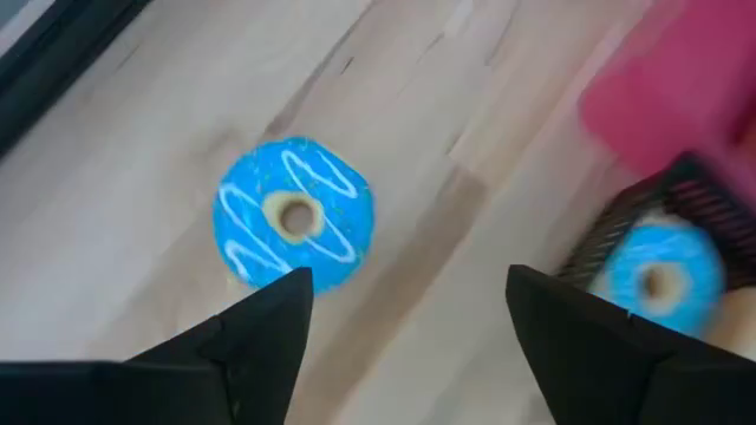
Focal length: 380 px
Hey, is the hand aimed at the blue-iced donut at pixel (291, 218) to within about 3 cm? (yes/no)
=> no
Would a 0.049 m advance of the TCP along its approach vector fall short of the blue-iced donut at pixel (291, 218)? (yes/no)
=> yes
